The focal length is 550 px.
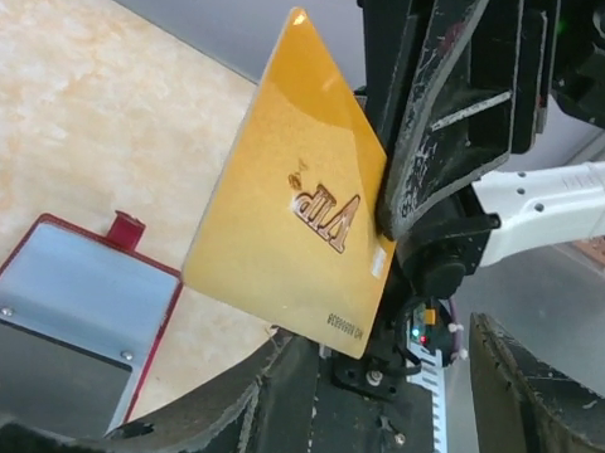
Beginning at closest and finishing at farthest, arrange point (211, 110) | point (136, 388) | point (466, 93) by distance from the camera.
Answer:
point (466, 93) < point (136, 388) < point (211, 110)

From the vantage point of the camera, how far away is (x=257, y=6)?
0.655 meters

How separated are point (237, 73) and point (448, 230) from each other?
0.353 m

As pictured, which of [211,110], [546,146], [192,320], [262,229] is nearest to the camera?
[262,229]

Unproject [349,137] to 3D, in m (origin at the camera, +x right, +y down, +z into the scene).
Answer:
(0.011, -0.021, 0.128)

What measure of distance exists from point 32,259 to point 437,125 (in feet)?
0.985

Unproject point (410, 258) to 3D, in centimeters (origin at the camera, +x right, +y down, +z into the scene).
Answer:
(8.2, 2.4, 40.5)

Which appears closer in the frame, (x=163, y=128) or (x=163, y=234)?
(x=163, y=234)

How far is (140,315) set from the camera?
0.386 m

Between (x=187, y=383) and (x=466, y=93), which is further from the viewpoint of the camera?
(x=187, y=383)

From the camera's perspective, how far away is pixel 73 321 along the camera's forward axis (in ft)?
1.180

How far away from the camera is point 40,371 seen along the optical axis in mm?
330

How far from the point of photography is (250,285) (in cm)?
10.4

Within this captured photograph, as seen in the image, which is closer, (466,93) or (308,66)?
(308,66)

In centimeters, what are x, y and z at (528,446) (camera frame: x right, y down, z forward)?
(3.4, 3.3, 7.6)

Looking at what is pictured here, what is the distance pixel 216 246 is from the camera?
3.73 inches

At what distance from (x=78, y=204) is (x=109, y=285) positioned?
75 millimetres

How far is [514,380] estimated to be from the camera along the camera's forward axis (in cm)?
8.9

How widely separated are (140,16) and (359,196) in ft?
1.779

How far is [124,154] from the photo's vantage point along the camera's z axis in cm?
47.7

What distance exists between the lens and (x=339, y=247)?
0.131 m

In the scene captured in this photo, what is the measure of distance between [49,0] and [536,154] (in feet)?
1.932

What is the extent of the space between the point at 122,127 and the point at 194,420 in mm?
449
